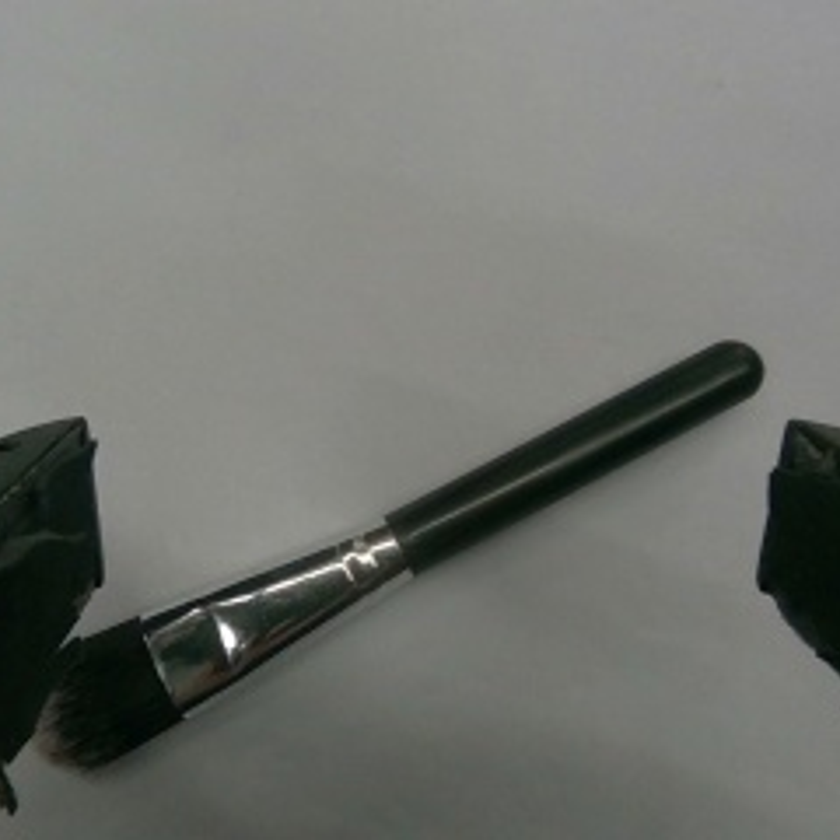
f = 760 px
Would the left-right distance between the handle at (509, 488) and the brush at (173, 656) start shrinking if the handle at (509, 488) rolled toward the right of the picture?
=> no
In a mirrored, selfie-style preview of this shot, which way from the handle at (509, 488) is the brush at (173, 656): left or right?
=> right
